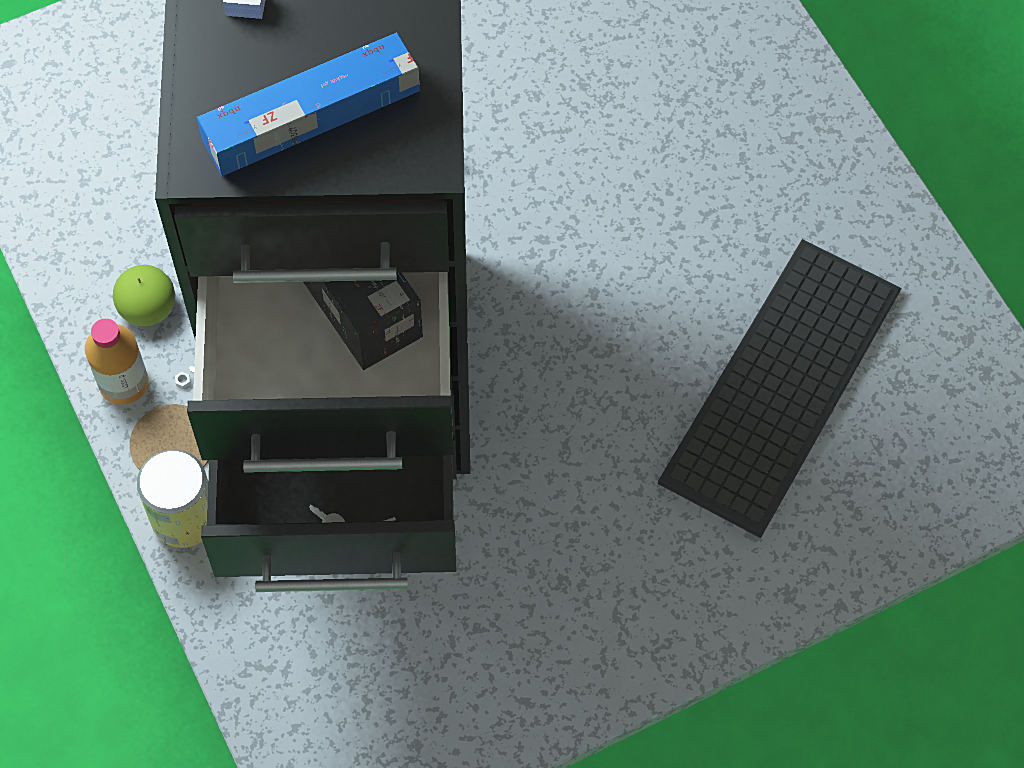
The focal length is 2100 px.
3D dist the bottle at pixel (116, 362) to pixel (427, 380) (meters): 0.48
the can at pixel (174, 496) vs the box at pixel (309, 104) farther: can
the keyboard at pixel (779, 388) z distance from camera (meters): 2.39
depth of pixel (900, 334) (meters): 2.44
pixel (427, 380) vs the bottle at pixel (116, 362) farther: bottle at pixel (116, 362)
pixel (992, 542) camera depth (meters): 2.33
